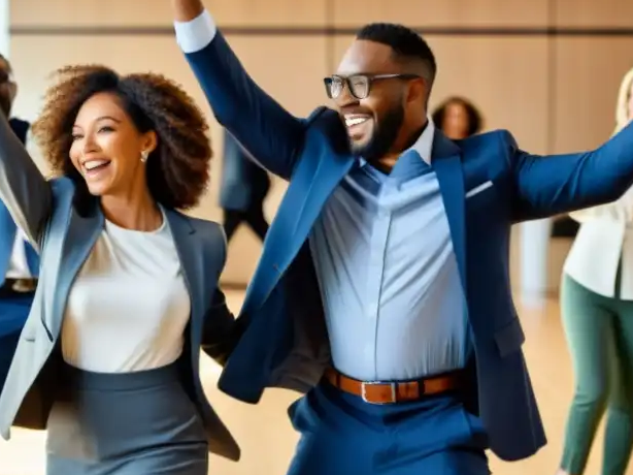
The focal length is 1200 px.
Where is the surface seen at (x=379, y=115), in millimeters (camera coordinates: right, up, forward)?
(134, 258, 2542)

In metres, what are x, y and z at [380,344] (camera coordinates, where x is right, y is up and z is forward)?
(0.13, -0.22, 2.51)

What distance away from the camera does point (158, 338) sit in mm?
2560

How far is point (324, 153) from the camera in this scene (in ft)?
8.45

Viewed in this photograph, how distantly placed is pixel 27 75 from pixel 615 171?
9.07m

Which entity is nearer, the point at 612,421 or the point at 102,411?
the point at 102,411

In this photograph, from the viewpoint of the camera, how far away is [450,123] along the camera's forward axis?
22.3 ft

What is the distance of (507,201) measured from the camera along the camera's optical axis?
2.53 meters

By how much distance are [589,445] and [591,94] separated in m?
6.73

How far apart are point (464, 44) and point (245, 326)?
27.7 feet

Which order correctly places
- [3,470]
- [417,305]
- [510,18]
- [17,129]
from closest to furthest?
[417,305]
[17,129]
[3,470]
[510,18]

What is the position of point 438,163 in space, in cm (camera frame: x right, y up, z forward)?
(25, 15, 251)

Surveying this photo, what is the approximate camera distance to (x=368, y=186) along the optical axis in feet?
8.46

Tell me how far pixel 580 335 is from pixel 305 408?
193cm

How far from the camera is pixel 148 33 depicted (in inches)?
425

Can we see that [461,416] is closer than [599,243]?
Yes

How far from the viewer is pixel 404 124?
102 inches

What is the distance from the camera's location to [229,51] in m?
2.54

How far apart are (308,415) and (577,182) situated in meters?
0.77

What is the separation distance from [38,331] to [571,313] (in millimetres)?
2358

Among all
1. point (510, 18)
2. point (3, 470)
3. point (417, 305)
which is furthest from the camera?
point (510, 18)

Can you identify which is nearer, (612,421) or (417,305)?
(417,305)

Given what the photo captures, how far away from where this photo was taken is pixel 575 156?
2505mm
